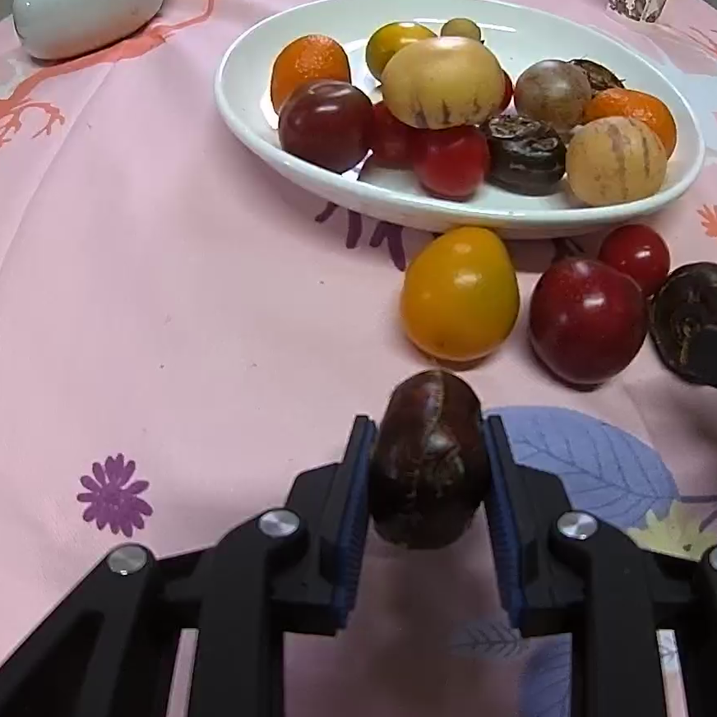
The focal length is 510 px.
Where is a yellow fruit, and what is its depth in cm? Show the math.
Position in the image: (460, 293)
Edge pixels: (448, 230), (470, 363)
Apparent size = √((470 - 448)² + (363 - 230)²) = 135 px
Physical size ≈ 4.2 cm
Distance = focal length × physical size / apparent size = 510 × 4.2 / 135 = 15.9 cm
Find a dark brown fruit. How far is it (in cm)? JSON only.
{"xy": [427, 460], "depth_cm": 9.8}
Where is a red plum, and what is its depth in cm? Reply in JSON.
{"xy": [587, 320], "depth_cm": 14.7}
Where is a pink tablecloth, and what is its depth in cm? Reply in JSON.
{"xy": [95, 289], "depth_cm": 16.6}
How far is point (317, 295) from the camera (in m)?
0.178
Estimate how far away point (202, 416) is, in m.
0.144
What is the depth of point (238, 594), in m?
0.061
